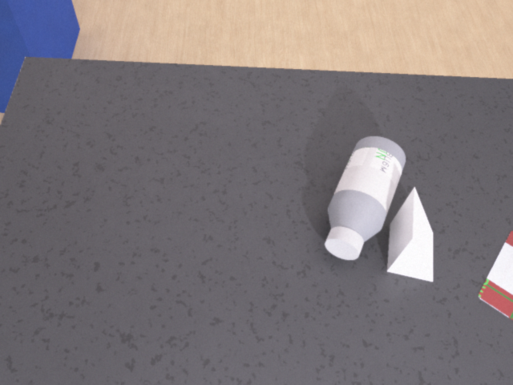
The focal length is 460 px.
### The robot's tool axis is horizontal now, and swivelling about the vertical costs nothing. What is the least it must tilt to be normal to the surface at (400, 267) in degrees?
0

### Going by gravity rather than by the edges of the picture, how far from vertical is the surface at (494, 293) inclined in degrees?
90

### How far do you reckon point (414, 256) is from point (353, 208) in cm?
6.3

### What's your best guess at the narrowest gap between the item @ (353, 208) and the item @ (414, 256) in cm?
0.9

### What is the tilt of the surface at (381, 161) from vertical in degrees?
84

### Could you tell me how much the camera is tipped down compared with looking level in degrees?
57

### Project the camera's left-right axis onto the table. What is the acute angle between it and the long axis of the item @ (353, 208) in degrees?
65

